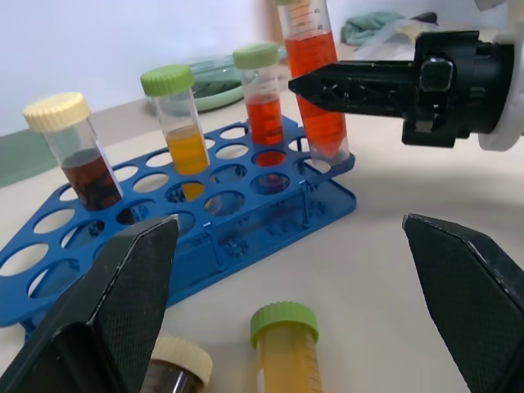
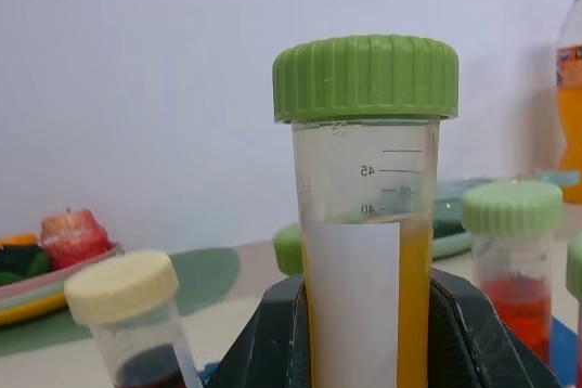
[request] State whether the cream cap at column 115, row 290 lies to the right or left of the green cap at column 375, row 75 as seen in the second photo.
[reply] left
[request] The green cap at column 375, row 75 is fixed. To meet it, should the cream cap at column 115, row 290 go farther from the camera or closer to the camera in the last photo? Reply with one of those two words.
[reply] closer
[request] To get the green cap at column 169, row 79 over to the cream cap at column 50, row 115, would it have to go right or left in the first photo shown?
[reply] left
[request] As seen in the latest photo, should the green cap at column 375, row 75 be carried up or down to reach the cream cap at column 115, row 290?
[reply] down
